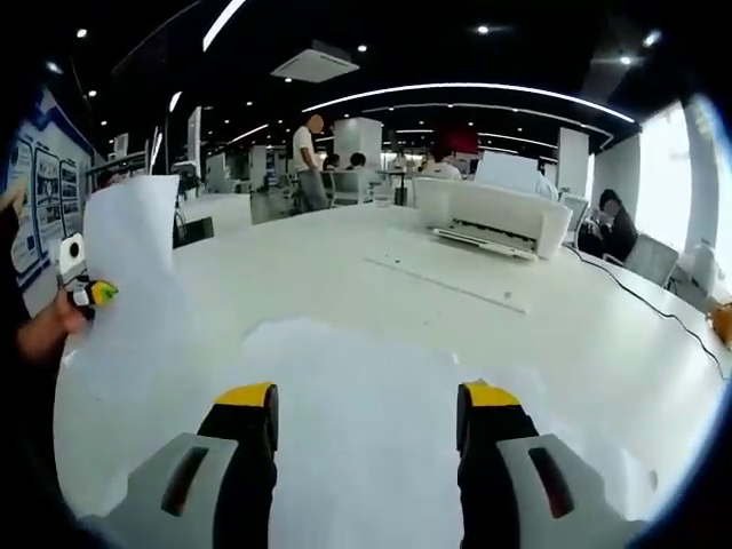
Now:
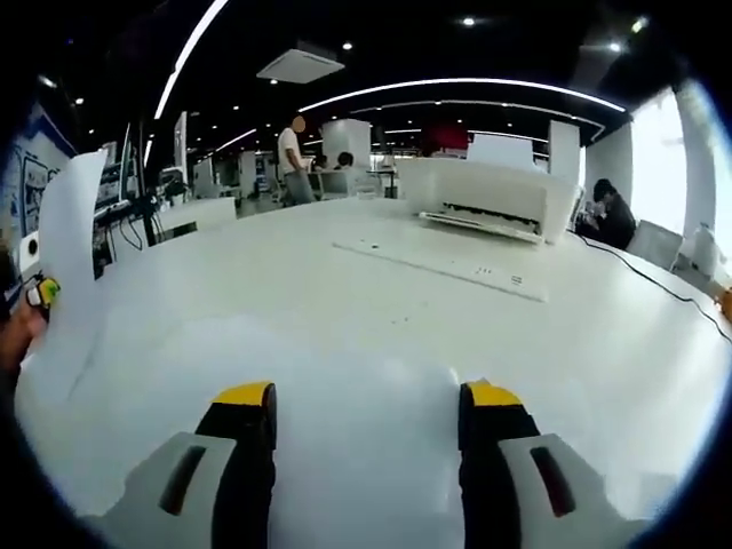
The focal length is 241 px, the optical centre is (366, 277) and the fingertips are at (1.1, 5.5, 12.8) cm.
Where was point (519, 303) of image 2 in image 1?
[515, 316]
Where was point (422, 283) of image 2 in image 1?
[429, 294]
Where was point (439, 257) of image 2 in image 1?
[446, 271]
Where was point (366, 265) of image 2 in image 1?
[378, 277]
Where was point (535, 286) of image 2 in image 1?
[530, 300]
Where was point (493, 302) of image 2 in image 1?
[491, 315]
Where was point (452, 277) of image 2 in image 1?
[456, 290]
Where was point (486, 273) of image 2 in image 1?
[487, 288]
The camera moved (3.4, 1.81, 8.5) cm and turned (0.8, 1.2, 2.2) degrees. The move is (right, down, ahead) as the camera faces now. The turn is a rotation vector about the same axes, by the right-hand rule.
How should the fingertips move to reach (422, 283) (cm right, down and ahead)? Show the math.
Match in image 1: (429, 294)
Lens distortion: small
With the camera's turn undone = (429, 294) rotated by (-0.8, -1.2, -2.2) degrees = (424, 295)
Shift in y = 295 - 283 = 12 px
Pixels from centre = 295 - 277 = 18 px
Depth = (focal length × move down - pixels from centre × move ahead) / shift = (241 × 1.81 - 18 × 8.5) / 12 = (436.21 - 153) / 12 = 283.21 / 12 = 23.6 cm
Right of the camera = (x - centre x) × depth / focal length = (422 - 366) × 23.6 / 241 = 5.5 cm
Down from the camera = (y - centre y) × depth / focal length = (283 - 277) × 23.6 / 241 = 0.6 cm
From the fingertips = (right, down, depth) - fingertips = (5.5, 0.6, 23.6) - (1.1, 5.5, 12.8) = (4.4, -4.9, 10.8) cm
Is that point where the fingertips would close? no
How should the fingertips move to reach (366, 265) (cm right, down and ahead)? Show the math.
Match in image 1: (378, 277)
Lens distortion: small
With the camera's turn undone = (378, 277) rotated by (-0.8, -1.2, -2.2) degrees = (373, 280)
Shift in y = 280 - 265 = 15 px
Pixels from centre = 280 - 277 = 3 px
Depth = (focal length × move down - pixels from centre × move ahead) / shift = (241 × 1.81 - 3 × 8.5) / 15 = (436.21 - 25.5) / 15 = 410.71 / 15 = 27.4 cm
Right of the camera = (x - centre x) × depth / focal length = (366 - 366) × 27.4 / 241 = 0.0 cm
Down from the camera = (y - centre y) × depth / focal length = (265 - 277) × 27.4 / 241 = -1.4 cm
From the fingertips = (right, down, depth) - fingertips = (0.0, -1.4, 27.4) - (1.1, 5.5, 12.8) = (-1.1, -6.9, 14.6) cm
Is that point where the fingertips would close? no
